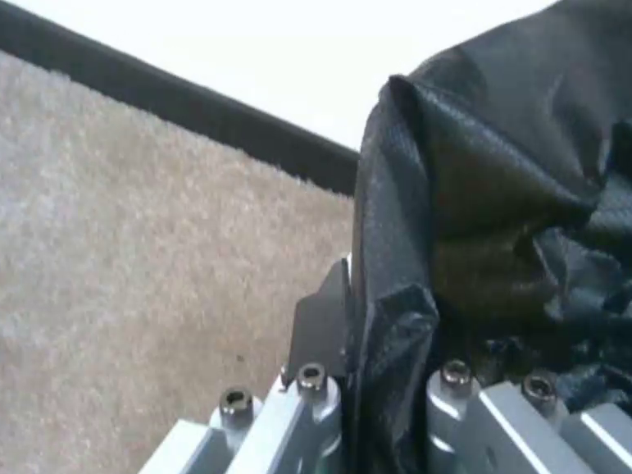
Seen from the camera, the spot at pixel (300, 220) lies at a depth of 49.4 cm.
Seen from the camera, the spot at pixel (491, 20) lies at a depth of 36.7 cm.
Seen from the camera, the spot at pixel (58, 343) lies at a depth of 37.3 cm.
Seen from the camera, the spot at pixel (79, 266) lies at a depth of 41.0 cm.
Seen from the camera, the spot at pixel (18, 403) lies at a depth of 34.5 cm.
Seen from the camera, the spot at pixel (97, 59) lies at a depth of 49.0 cm.
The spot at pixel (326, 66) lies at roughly 43.6 cm from the camera.
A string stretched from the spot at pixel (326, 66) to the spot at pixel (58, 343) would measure 33.2 cm.
